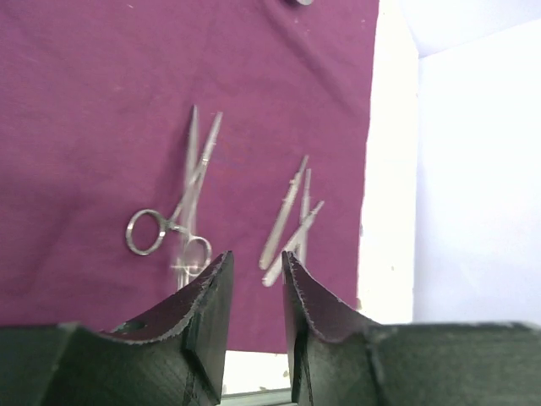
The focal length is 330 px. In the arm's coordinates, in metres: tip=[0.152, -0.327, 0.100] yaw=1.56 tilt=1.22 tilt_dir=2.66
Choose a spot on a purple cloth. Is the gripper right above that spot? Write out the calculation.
Purple cloth: pixel (104, 78)
Where the gripper would land: (149, 259)
Error right in the image ≈ -0.037 m
Error up in the image ≈ 0.104 m
Image right, in the arm's axes = (cos(yaw), sin(yaw)) = (cos(1.56), sin(1.56)) = (0.011, 1.000)
Image up, in the arm's axes = (-sin(yaw), cos(yaw)) = (-1.000, 0.011)
Move = error right · image right + error up · image up = -0.037 · (0.011, 1.000) + 0.104 · (-1.000, 0.011) = (-0.104, -0.036) m
New position = tip + move = (0.152, -0.327) + (-0.104, -0.036) = (0.048, -0.363) m
Length of the move = √((-0.104)² + (-0.036)²) = 0.110 m
Lined up (within 0.02 m)? 0.110 ≥ 0.02, so no
